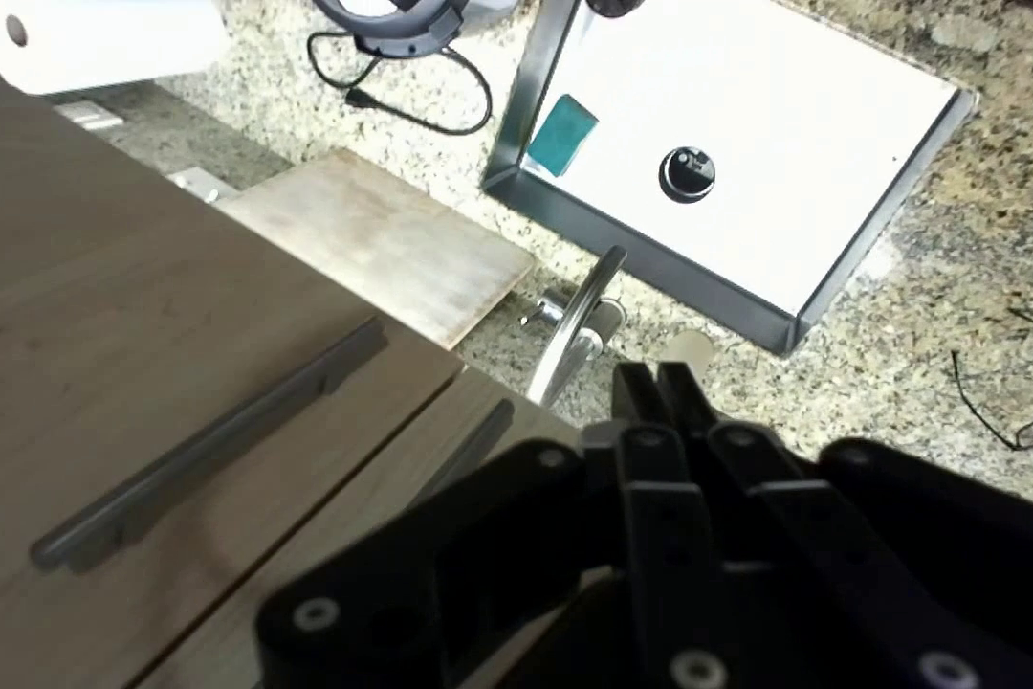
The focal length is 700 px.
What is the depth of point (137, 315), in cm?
38.7
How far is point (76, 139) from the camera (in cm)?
49.4
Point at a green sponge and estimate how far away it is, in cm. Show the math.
Location: (569, 122)
Endpoints: (541, 165), (581, 105)
Apparent size = sqrt((581 - 541)^2 + (165 - 105)^2) = 72 px
Actual size ≈ 11.1 cm
Depth = focal length * actual size / apparent size = 700 * 11.1 / 72 = 107.9 cm
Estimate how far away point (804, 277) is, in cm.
107.5
